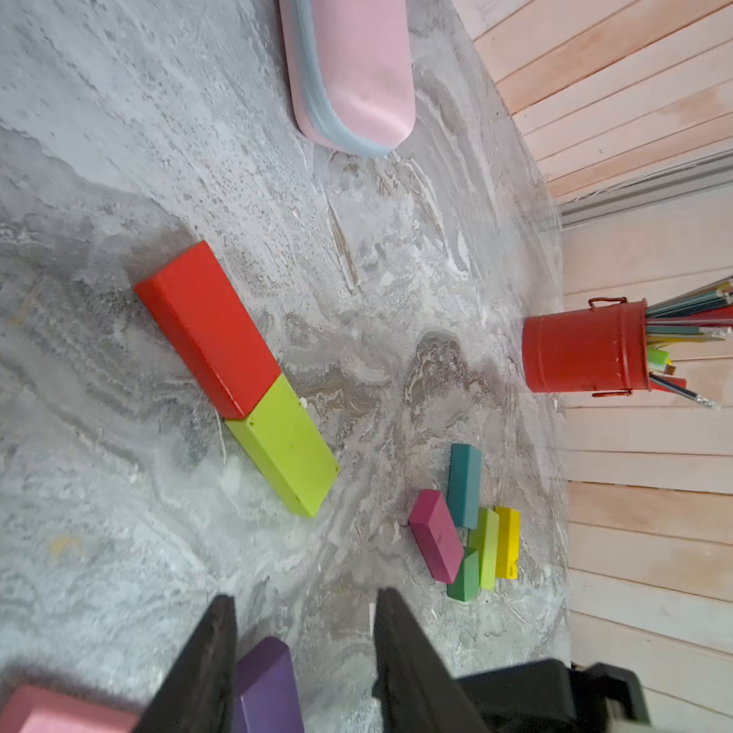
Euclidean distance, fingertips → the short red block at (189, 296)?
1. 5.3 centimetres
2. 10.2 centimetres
2.
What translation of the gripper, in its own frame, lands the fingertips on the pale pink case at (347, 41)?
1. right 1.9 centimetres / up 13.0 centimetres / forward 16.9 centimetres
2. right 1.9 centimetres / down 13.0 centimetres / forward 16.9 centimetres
1.
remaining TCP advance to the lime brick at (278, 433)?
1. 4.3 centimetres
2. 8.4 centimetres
2.
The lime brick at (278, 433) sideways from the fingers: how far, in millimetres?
Left 12 millimetres.
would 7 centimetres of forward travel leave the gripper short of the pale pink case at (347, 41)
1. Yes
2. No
1.
